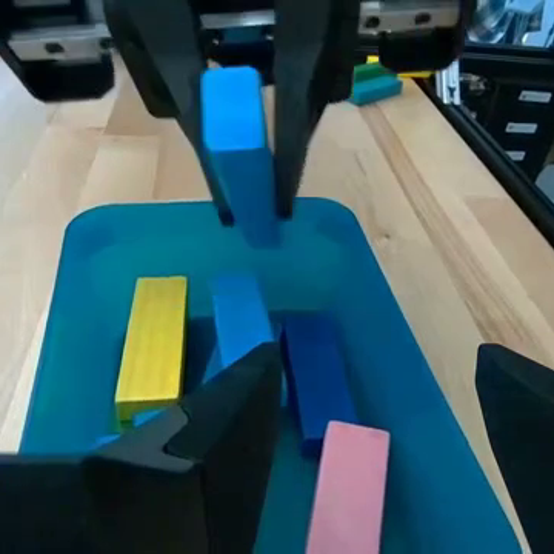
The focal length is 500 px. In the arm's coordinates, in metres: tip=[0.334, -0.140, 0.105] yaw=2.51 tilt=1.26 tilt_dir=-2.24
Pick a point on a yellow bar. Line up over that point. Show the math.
Yellow bar: pixel (153, 342)
Spot straight below the gripper: (323, 538)
Error right in the image ≈ -0.070 m
Error up in the image ≈ 0.067 m
Image right, in the arm's axes = (cos(yaw), sin(yaw)) = (cos(2.51), sin(2.51)) = (-0.807, 0.590)
Image up, in the arm's axes = (-sin(yaw), cos(yaw)) = (-0.590, -0.807)
Move = error right · image right + error up · image up = -0.070 · (-0.807, 0.590) + 0.067 · (-0.590, -0.807) = (0.017, -0.095) m
Target = tip + move = (0.334, -0.140) + (0.017, -0.095) = (0.351, -0.235) m
Distance to move = √(0.017² + (-0.095)²) = 0.097 m
Lined up to begin with (within 0.02 m)? 0.097 ≥ 0.02, so no
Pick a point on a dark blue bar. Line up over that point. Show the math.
Dark blue bar: pixel (316, 377)
Spot straight below the gripper: (323, 538)
Error right in the image ≈ -0.001 m
Error up in the image ≈ 0.076 m
Image right, in the arm's axes = (cos(yaw), sin(yaw)) = (cos(2.51), sin(2.51)) = (-0.807, 0.590)
Image up, in the arm's axes = (-sin(yaw), cos(yaw)) = (-0.590, -0.807)
Move = error right · image right + error up · image up = -0.001 · (-0.807, 0.590) + 0.076 · (-0.590, -0.807) = (-0.044, -0.062) m
Target = tip + move = (0.334, -0.140) + (-0.044, -0.062) = (0.290, -0.202) m
Distance to move = √((-0.044)² + (-0.062)²) = 0.076 m
Lined up to begin with (within 0.02 m)? 0.076 ≥ 0.02, so no
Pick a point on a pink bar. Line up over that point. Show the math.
Pink bar: pixel (345, 480)
Spot straight below the gripper: (323, 538)
Error right in the image ≈ 0.008 m
Error up in the image ≈ 0.020 m
Image right, in the arm's axes = (cos(yaw), sin(yaw)) = (cos(2.51), sin(2.51)) = (-0.807, 0.590)
Image up, in the arm's axes = (-sin(yaw), cos(yaw)) = (-0.590, -0.807)
Move = error right · image right + error up · image up = 0.008 · (-0.807, 0.590) + 0.020 · (-0.590, -0.807) = (-0.018, -0.011) m
Target = tip + move = (0.334, -0.140) + (-0.018, -0.011) = (0.316, -0.151) m
Distance to move = √((-0.018)² + (-0.011)²) = 0.021 m
Lined up to begin with (within 0.02 m)? 0.021 ≥ 0.02, so no
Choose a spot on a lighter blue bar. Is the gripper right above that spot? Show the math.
Lighter blue bar: pixel (236, 320)
Spot straight below the gripper: (323, 538)
Error right in the image ≈ -0.039 m
Error up in the image ≈ 0.082 m
Image right, in the arm's axes = (cos(yaw), sin(yaw)) = (cos(2.51), sin(2.51)) = (-0.807, 0.590)
Image up, in the arm's axes = (-sin(yaw), cos(yaw)) = (-0.590, -0.807)
Move = error right · image right + error up · image up = -0.039 · (-0.807, 0.590) + 0.082 · (-0.590, -0.807) = (-0.017, -0.089) m
Target = tip + move = (0.334, -0.140) + (-0.017, -0.089) = (0.317, -0.229) m
Distance to move = √((-0.017)² + (-0.089)²) = 0.091 m
Lined up (within 0.02 m)? 0.091 ≥ 0.02, so no
